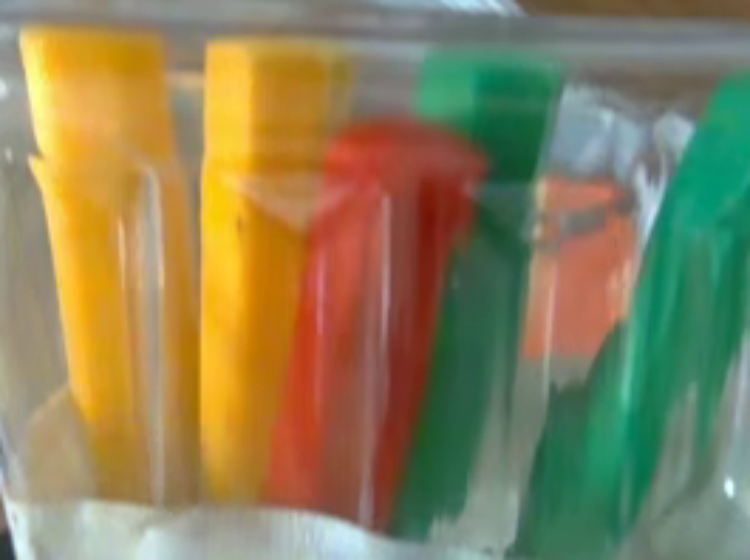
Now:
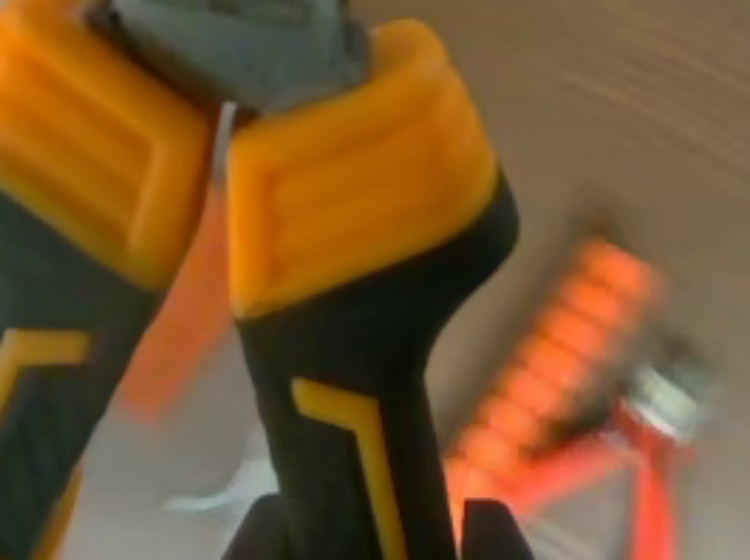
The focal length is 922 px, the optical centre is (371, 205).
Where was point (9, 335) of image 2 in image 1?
moved
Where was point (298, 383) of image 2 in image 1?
moved
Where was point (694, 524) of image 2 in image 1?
out of view
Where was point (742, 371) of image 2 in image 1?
out of view
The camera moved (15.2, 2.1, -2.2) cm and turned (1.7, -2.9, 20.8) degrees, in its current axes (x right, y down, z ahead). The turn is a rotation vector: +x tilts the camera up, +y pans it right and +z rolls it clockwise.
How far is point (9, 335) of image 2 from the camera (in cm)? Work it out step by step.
In image 1: it moved, so can't triangulate
Estimated depth ≈ 7.0 cm
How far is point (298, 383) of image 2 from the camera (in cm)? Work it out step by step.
In image 1: it moved, so can't triangulate
Estimated depth ≈ 6.9 cm
